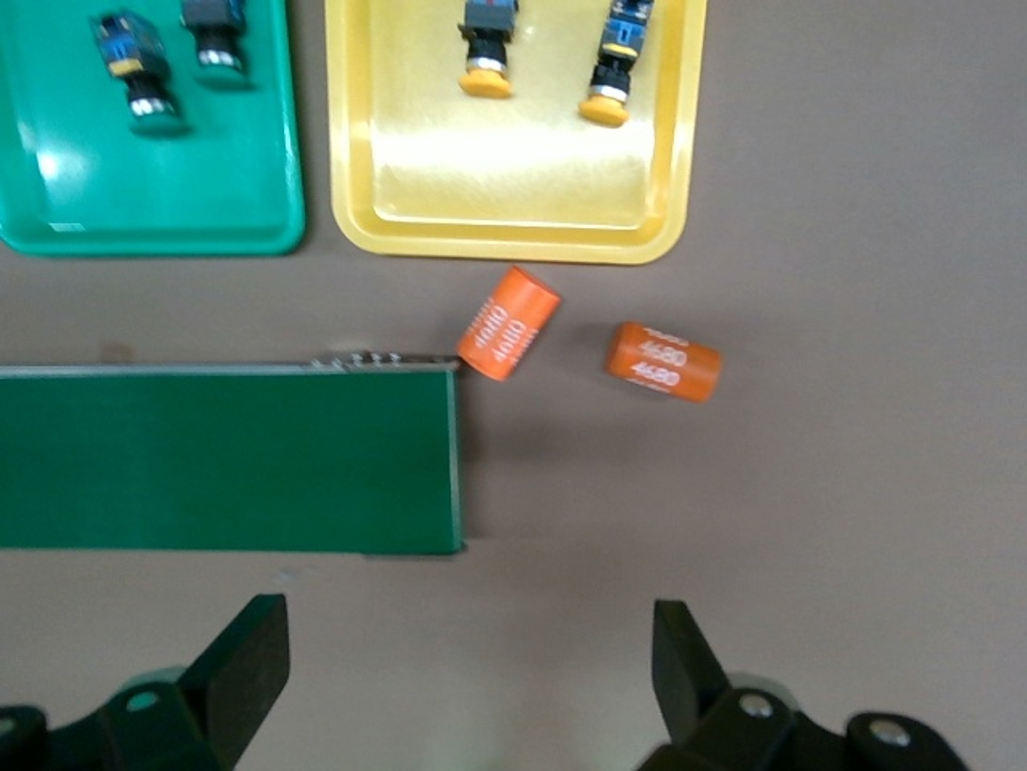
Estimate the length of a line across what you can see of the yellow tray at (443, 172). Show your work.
Physical size ≈ 26.4 cm
Edges: (331, 132), (692, 132)
Apparent size = 692 − 331 = 361 px
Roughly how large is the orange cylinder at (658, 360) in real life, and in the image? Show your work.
Physical size ≈ 8.5 cm
Edges: (611, 345), (716, 380)
Apparent size = √((716 − 611)² + (380 − 345)²) = 111 px
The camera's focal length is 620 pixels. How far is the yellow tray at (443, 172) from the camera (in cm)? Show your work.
Distance from the camera = focal length × physical size ÷ apparent size = 620 × 26.4 ÷ 361 = 45.3 cm
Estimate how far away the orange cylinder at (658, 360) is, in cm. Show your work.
Distance from the camera = focal length × physical size ÷ apparent size = 620 × 8.5 ÷ 111 = 47.5 cm
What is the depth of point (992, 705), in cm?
58.6
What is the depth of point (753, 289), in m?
0.497
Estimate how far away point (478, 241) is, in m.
0.477
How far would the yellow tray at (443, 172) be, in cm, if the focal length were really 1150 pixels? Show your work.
Distance from the camera = focal length × physical size ÷ apparent size = 1150 × 26.4 ÷ 361 = 84.1 cm
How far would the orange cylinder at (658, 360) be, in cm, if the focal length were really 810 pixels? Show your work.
Distance from the camera = focal length × physical size ÷ apparent size = 810 × 8.5 ÷ 111 = 62.0 cm
